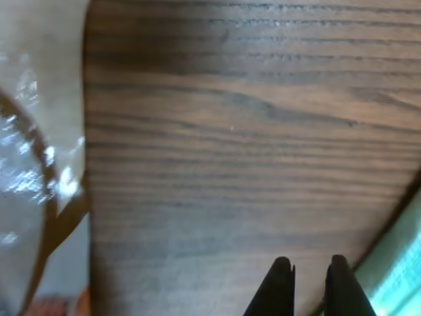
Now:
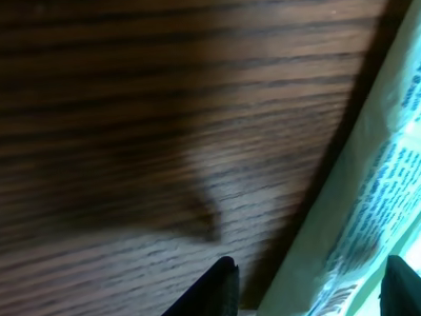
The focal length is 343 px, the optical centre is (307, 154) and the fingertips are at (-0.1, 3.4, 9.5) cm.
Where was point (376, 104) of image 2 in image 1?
[412, 212]
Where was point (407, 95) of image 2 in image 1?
out of view
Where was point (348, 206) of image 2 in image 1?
[387, 264]
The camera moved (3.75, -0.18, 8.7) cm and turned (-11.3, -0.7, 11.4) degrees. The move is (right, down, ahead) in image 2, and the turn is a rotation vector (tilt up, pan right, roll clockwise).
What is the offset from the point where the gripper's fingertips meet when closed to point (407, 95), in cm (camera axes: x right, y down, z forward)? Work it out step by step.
Same point in image 1: out of view, so can't triangulate
Depth by eye ~ 8.2 cm
Right of the camera = (x - centre x) * depth / focal length = (407 - 307) * 8.2 / 343 = 2.4 cm
Down from the camera = (y - centre y) * depth / focal length = (95 - 154) * 8.2 / 343 = -1.4 cm
Offset = (right, down, depth) - fingertips = (2.4, -1.4, 8.2) - (-0.1, 3.4, 9.5) = (2.5, -4.8, -1.3) cm
Between the fingers? no
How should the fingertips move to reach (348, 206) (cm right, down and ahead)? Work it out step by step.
Same point in image 1: (387, 264)
Lens distortion: small
With the camera's turn undone = (387, 264) rotated by (11.3, 0.7, -11.4) degrees = (401, 176)
Parallax in x = 401 - 348 = 53 px
Pixels from centre = 401 - 307 = 94 px
Depth = (focal length * move right - pixels from centre * move ahead) / parallax = (343 * 3.75 - 94 * 8.7) / 53 = (1286.25 - 817.8) / 53 = 468.45 / 53 = 8.8 cm
Right of the camera = (x - centre x) * depth / focal length = (348 - 307) * 8.8 / 343 = 1.1 cm
Down from the camera = (y - centre y) * depth / focal length = (206 - 154) * 8.8 / 343 = 1.3 cm
Offset = (right, down, depth) - fingertips = (1.1, 1.3, 8.8) - (-0.1, 3.4, 9.5) = (1.2, -2.1, -0.7) cm
Between the fingers? no
